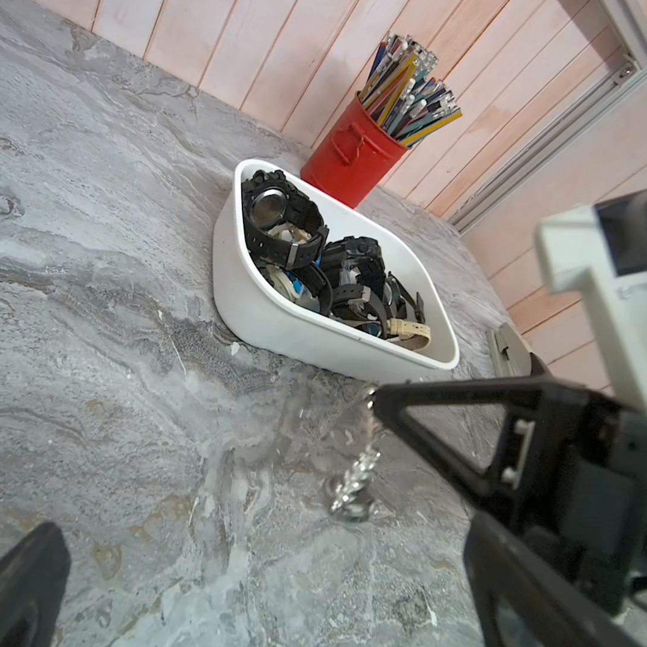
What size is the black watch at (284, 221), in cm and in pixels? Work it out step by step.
True span ≈ 7.9 cm
Edges: (279, 170), (290, 270)
Span in pixels = √((290 − 279)² + (270 − 170)²) = 101 px
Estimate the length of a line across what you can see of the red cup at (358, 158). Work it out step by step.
True span ≈ 8.3 cm
Edges: (327, 135), (383, 176)
Span in pixels = √((383 − 327)² + (176 − 135)²) = 69 px
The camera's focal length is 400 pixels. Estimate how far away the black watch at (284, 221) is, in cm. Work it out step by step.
Distance from the camera = focal length × true span ÷ span in pixels = 400 × 7.9 ÷ 101 = 31.3 cm
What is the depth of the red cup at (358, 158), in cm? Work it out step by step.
Distance from the camera = focal length × true span ÷ span in pixels = 400 × 8.3 ÷ 69 = 48.1 cm
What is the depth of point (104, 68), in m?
0.420
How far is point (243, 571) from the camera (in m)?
0.224
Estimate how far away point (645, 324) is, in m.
0.153
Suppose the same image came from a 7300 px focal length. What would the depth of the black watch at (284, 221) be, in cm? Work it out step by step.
Distance from the camera = focal length × true span ÷ span in pixels = 7300 × 7.9 ÷ 101 = 571.0 cm
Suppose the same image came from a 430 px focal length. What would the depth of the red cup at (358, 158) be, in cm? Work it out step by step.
Distance from the camera = focal length × true span ÷ span in pixels = 430 × 8.3 ÷ 69 = 51.7 cm
